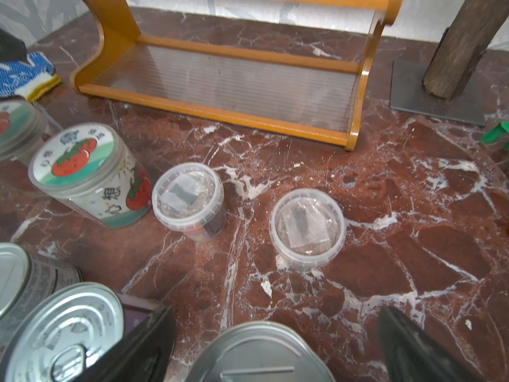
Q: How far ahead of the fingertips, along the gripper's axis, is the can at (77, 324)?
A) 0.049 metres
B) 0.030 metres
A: B
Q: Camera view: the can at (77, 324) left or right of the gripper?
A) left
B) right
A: A
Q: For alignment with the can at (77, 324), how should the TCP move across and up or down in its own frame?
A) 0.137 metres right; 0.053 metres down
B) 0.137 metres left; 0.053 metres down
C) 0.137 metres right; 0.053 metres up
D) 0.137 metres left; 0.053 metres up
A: B
